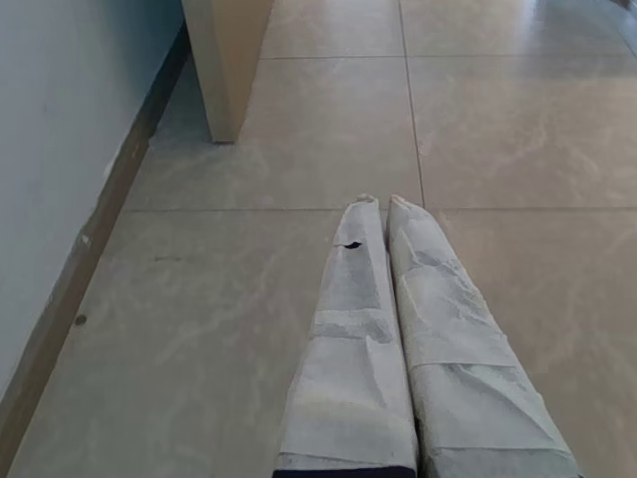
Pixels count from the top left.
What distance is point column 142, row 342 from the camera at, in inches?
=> 36.7 inches
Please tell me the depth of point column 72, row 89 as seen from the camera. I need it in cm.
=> 99.8 centimetres
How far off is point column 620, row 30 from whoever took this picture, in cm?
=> 163.4 centimetres
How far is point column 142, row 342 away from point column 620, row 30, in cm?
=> 153.9 centimetres
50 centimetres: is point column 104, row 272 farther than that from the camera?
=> yes
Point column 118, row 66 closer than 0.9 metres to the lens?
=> no
